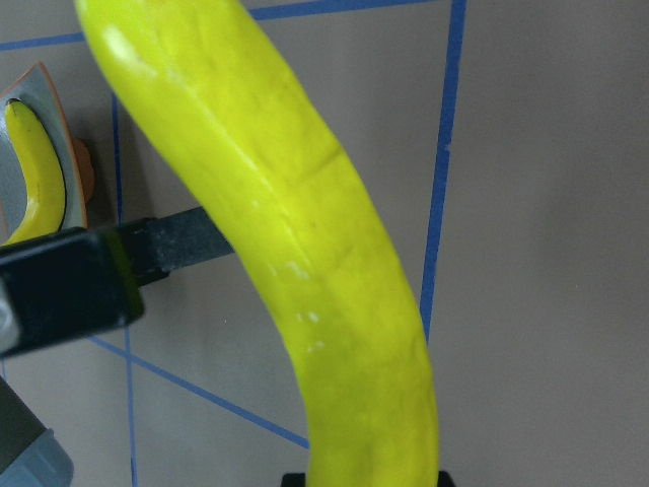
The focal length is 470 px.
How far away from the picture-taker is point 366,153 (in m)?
0.370

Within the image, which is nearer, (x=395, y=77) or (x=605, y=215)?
(x=605, y=215)

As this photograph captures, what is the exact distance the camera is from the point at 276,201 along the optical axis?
0.104 meters

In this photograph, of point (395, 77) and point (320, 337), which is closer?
point (320, 337)

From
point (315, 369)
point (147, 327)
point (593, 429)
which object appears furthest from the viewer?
point (147, 327)

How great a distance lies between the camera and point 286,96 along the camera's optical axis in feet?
0.356

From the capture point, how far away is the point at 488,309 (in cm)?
33.7

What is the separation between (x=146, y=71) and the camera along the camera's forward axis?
0.328 feet

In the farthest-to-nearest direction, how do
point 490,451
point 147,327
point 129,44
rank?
point 147,327 > point 490,451 > point 129,44

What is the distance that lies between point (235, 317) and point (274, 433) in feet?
0.418

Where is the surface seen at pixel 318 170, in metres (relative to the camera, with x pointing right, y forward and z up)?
(-0.001, 0.111, 0.017)

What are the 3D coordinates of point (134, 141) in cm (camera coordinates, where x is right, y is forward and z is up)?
(-21.7, 53.4, 11.5)

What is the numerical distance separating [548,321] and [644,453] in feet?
0.323

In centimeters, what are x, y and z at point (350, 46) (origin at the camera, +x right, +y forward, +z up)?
(2.0, 36.2, 15.2)

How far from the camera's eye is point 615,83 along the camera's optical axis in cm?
27.2

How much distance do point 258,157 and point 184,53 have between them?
0.026 meters

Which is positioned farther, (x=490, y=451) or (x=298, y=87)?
(x=490, y=451)

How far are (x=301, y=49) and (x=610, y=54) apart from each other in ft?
0.739

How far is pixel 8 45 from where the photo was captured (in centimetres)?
66.0

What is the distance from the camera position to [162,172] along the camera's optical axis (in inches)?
20.30

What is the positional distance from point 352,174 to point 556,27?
24.0 centimetres

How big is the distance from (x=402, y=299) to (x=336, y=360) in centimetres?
2.4

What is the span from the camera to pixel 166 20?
98 millimetres
